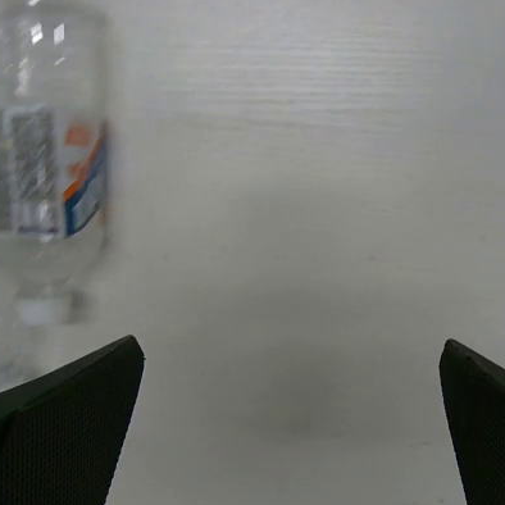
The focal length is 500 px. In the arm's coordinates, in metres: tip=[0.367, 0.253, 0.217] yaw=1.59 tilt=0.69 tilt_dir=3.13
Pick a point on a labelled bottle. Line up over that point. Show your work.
Labelled bottle: pixel (33, 168)
Where the gripper would land: (295, 257)
Error right in the picture ≈ -0.141 m
Error up in the picture ≈ 0.057 m
Picture right, in the arm's axes = (cos(yaw), sin(yaw)) = (cos(1.59), sin(1.59)) = (-0.019, 1.000)
Picture up, in the arm's axes = (-sin(yaw), cos(yaw)) = (-1.000, -0.019)
Move = error right · picture right + error up · picture up = -0.141 · (-0.019, 1.000) + 0.057 · (-1.000, -0.019) = (-0.054, -0.142) m
Target = tip + move = (0.367, 0.253) + (-0.054, -0.142) = (0.313, 0.111) m
Length of the move = √((-0.054)² + (-0.142)²) = 0.152 m
Lined up to begin with (within 0.02 m)? 0.152 ≥ 0.02, so no
